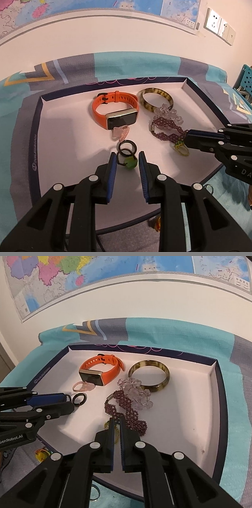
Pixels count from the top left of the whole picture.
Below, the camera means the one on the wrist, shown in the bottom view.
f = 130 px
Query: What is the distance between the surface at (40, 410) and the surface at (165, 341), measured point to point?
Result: 264 millimeters.
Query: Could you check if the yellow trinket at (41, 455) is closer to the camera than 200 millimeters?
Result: Yes.
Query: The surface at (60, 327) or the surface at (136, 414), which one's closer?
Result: The surface at (136, 414).
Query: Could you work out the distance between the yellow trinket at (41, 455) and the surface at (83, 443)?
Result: 62 millimeters.
